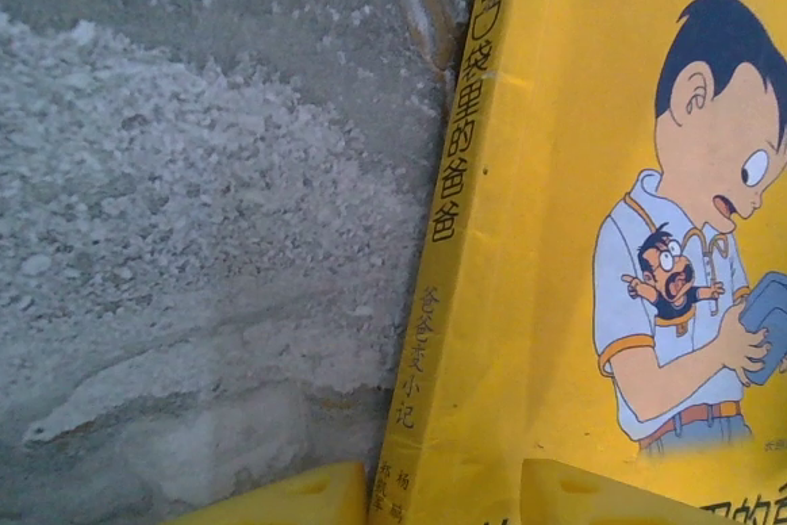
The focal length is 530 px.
Along the gripper's own up/down axis, how far is the book at (x=636, y=315) from the gripper's pointing line?
Answer: up by 1.8 cm
Horizontally speaking, is the book at (x=636, y=315) right of the tool tip? Reply YES or NO.
Answer: YES
How deep is the book at (x=636, y=315) relative to the fingertips, in the gripper's pointing direction?
Answer: roughly 2.9 cm
